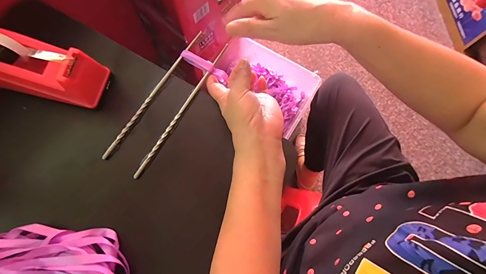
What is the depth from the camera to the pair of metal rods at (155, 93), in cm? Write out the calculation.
Opposite edges: (201, 32), (103, 160)
Actual size across the view ≈ 22.1 cm
Size in pixels = √((201 − 103)² + (160 − 32)²) = 161 px
Focal length ≈ 260 px
Distance = focal length × actual size ÷ size in pixels = 260 × 22.1 ÷ 161 = 35.7 cm
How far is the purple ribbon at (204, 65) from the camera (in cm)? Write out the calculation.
Opposite edges: (182, 51), (227, 80)
Actual size across the view ≈ 7.6 cm
Size in pixels = √((227 − 182)² + (80 − 51)²) = 54 px
Distance = focal length × actual size ÷ size in pixels = 260 × 7.6 ÷ 54 = 36.6 cm
